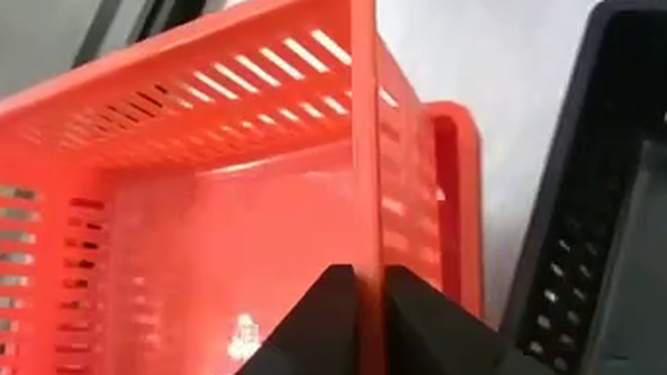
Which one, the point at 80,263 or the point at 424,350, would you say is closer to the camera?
the point at 424,350

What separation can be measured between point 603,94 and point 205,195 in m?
0.12

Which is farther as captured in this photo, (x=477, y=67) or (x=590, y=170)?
(x=477, y=67)

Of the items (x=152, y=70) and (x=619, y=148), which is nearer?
(x=152, y=70)

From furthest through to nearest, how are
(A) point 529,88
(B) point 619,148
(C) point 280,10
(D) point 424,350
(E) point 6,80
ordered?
(E) point 6,80 → (A) point 529,88 → (B) point 619,148 → (C) point 280,10 → (D) point 424,350

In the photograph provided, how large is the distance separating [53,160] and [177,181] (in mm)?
40

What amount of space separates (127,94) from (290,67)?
4.6cm

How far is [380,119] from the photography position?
0.380ft

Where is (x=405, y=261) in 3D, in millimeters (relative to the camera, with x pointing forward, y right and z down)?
(124, 14, 14)

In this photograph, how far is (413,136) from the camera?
0.462ft

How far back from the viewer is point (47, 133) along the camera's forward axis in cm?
18.3

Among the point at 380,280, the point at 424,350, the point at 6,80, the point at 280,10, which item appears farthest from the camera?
the point at 6,80

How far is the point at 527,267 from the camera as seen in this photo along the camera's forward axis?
153 mm

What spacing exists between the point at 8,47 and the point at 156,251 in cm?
177.2

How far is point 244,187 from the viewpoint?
0.618 feet

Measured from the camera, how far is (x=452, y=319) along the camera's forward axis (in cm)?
8.3

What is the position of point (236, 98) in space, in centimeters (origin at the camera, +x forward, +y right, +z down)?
(15.9, -2.5, -2.3)

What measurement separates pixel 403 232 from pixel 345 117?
0.163 ft

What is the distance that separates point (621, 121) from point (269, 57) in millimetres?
105

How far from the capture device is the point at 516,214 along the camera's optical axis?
0.21m

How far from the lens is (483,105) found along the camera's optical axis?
0.742 feet

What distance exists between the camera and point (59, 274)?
0.20 metres

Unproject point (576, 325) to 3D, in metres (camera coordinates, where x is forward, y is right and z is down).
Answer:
(0.180, 0.068, 0.039)
